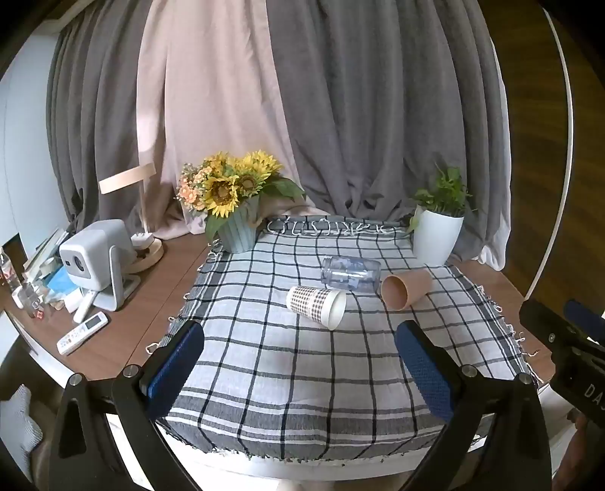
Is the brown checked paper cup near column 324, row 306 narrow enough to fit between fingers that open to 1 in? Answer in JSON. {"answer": false}
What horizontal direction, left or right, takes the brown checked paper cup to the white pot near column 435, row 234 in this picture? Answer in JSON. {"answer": "right"}
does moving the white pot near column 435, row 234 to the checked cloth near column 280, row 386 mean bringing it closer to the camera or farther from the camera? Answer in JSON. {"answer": "closer"}
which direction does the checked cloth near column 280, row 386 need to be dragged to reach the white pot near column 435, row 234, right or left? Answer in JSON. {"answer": "right"}
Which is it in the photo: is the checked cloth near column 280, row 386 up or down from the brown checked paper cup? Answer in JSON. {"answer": "down"}
